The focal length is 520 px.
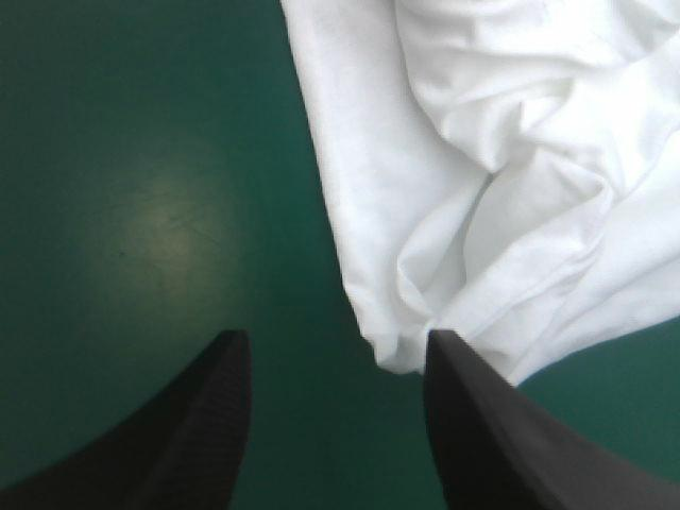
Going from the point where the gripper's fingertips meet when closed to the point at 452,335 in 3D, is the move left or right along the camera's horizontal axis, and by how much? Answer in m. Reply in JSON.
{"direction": "right", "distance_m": 0.023}

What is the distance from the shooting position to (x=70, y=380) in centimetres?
21.7

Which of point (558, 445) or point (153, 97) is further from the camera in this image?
point (153, 97)

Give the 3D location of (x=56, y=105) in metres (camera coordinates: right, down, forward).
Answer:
(-0.104, -0.046, 0.199)

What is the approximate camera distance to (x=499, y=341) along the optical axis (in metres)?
0.17

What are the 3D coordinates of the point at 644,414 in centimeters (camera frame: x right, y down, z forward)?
(11.4, 6.9, 19.6)

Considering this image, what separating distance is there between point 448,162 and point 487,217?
0.02 meters

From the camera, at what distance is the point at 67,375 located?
0.709 feet

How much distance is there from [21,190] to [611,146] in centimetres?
21.3

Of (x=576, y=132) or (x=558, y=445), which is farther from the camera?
(x=576, y=132)

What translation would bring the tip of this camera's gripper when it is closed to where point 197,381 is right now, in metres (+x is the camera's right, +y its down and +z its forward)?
(-0.025, -0.005, -0.029)

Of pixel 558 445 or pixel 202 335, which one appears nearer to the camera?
pixel 558 445

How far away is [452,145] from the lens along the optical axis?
18.5 cm

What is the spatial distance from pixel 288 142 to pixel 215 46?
43mm

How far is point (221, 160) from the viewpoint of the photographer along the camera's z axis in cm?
19.6

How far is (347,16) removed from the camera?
0.18 m

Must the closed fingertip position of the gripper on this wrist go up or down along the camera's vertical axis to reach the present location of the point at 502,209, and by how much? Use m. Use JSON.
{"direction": "up", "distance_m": 0.038}

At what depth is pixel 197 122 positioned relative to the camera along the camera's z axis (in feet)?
0.64

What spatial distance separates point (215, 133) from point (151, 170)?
0.094 feet

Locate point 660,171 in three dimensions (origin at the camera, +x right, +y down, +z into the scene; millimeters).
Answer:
(110, -19, 180)

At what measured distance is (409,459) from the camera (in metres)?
0.21

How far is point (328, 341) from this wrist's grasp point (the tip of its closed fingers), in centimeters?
8.4

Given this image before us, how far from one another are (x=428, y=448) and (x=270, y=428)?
63 millimetres

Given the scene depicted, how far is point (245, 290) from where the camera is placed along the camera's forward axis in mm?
203

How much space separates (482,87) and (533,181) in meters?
0.04
